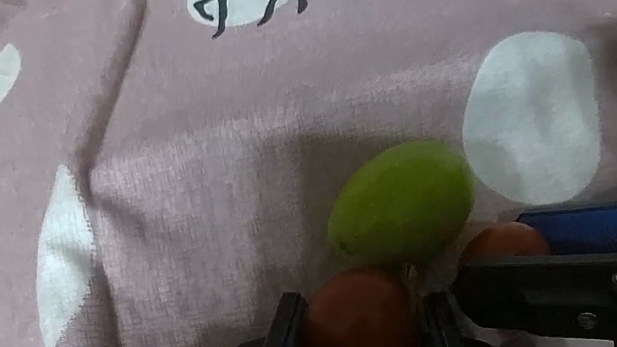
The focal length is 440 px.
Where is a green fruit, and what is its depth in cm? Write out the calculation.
Position in the image: (402, 204)
Edges: (364, 164), (441, 250)
Apparent size = sqrt((441 - 364)^2 + (250 - 164)^2) = 115 px
Physical size ≈ 3.4 cm
Depth = focal length * physical size / apparent size = 440 * 3.4 / 115 = 13.0 cm
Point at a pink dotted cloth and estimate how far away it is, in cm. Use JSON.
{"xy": [228, 133], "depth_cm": 13.5}
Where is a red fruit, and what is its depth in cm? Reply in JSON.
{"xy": [363, 321], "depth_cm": 10.1}
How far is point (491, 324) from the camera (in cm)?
10.3
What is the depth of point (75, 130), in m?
0.137
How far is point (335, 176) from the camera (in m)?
0.141
